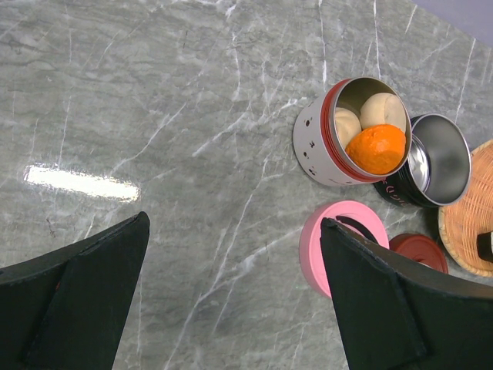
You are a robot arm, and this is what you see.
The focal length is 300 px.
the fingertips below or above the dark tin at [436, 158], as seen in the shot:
below
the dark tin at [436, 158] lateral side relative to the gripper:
right
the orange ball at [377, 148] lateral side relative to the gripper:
right
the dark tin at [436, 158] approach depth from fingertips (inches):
9.0
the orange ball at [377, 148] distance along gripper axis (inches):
5.5
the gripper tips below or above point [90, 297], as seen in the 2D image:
above
